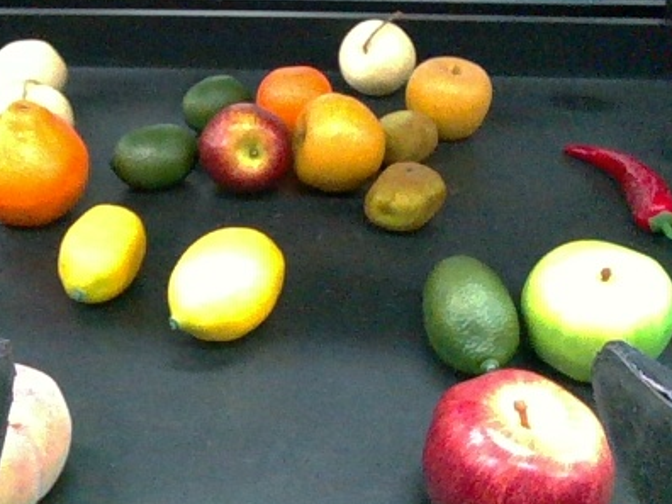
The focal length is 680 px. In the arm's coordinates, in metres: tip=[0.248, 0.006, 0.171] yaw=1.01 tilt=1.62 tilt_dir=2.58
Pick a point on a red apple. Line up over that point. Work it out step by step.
Red apple: at (518, 462)
Spot straight below the gripper: below the picture
Offset right in the picture: about 0.104 m
Offset up in the picture: about 0.126 m
Picture right, in the arm's axes = (cos(yaw), sin(yaw)) = (cos(1.01), sin(1.01)) = (0.532, 0.847)
Picture up, in the arm's axes = (-sin(yaw), cos(yaw)) = (-0.847, 0.532)
Move = offset right * picture right + offset up * picture up = 0.104 * (0.532, 0.847) + 0.126 * (-0.847, 0.532) = (-0.051, 0.155) m
Goal = tip + move = (0.248, 0.006) + (-0.051, 0.155) = (0.197, 0.161) m
Length of the move = sqrt((-0.051)^2 + 0.155^2) = 0.163 m
Already lined up (within 0.02 m)? 0.163 >= 0.02, so no
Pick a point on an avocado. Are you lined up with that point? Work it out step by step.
Avocado: at (472, 313)
Spot straight below the gripper: below the picture
Offset right in the picture: about 0.127 m
Offset up in the picture: about 0.259 m
Picture right, in the arm's axes = (cos(yaw), sin(yaw)) = (cos(1.01), sin(1.01)) = (0.532, 0.847)
Picture up, in the arm's axes = (-sin(yaw), cos(yaw)) = (-0.847, 0.532)
Move = offset right * picture right + offset up * picture up = 0.127 * (0.532, 0.847) + 0.259 * (-0.847, 0.532) = (-0.152, 0.245) m
Goal = tip + move = (0.248, 0.006) + (-0.152, 0.245) = (0.096, 0.251) m
Length of the move = sqrt((-0.152)^2 + 0.245^2) = 0.288 m
Lined up (within 0.02 m)? 0.288 >= 0.02, so no
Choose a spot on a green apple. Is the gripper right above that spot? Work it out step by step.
Green apple: at (599, 299)
Spot straight below the gripper: below the picture
Offset right in the picture: about 0.196 m
Offset up in the picture: about 0.248 m
Picture right, in the arm's axes = (cos(yaw), sin(yaw)) = (cos(1.01), sin(1.01)) = (0.532, 0.847)
Picture up, in the arm's axes = (-sin(yaw), cos(yaw)) = (-0.847, 0.532)
Move = offset right * picture right + offset up * picture up = 0.196 * (0.532, 0.847) + 0.248 * (-0.847, 0.532) = (-0.106, 0.298) m
Goal = tip + move = (0.248, 0.006) + (-0.106, 0.298) = (0.142, 0.304) m
Length of the move = sqrt((-0.106)^2 + 0.298^2) = 0.316 m
Lined up (within 0.02 m)? 0.316 >= 0.02, so no
